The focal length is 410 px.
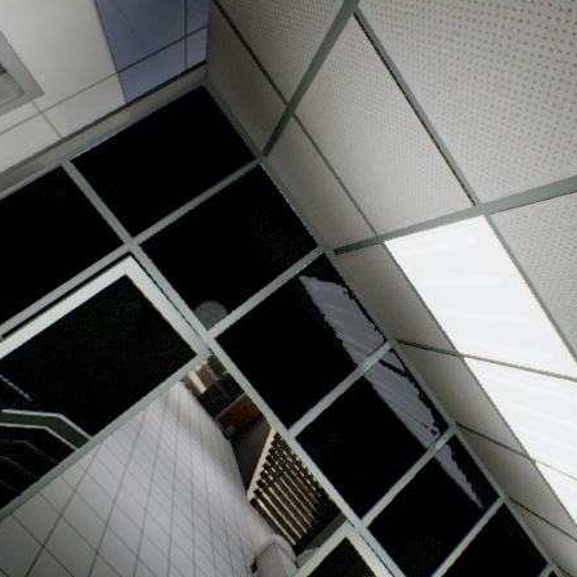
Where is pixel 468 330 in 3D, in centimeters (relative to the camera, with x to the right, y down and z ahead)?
(113, 26, 249)

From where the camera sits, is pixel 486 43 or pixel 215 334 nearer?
pixel 486 43

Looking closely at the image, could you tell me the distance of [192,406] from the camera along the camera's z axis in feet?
46.8

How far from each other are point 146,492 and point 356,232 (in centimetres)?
516

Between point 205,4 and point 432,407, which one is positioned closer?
point 205,4

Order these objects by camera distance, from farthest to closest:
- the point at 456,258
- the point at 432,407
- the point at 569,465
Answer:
the point at 432,407, the point at 569,465, the point at 456,258

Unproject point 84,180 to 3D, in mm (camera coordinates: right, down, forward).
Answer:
(-1481, -801, 3163)

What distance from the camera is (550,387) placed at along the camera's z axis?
214cm

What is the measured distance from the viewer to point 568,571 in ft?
12.8

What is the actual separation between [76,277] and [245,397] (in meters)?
14.0

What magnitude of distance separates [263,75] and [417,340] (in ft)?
7.38

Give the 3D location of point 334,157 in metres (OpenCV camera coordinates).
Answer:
(0.29, -0.81, 2.49)

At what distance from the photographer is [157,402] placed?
1042cm

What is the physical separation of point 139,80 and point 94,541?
4.18 m

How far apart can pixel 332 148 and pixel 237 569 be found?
23.7 ft

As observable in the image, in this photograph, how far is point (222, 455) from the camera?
12.8 metres

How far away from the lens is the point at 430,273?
7.96 feet

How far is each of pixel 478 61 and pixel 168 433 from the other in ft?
30.9

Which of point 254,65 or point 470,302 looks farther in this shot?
point 254,65

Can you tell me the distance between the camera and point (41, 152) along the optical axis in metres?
2.92

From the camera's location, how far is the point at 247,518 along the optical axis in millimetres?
10061

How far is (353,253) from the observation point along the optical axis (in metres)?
3.21

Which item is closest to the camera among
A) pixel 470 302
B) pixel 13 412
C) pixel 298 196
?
pixel 470 302
